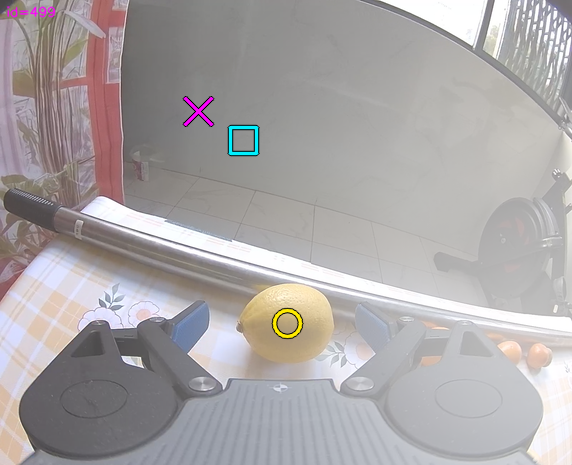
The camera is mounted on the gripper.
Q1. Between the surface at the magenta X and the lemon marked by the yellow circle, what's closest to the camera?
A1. The lemon marked by the yellow circle.

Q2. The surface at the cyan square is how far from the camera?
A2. 111.9 centimeters.

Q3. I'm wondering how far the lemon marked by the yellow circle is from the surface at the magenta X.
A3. 117.2 centimeters.

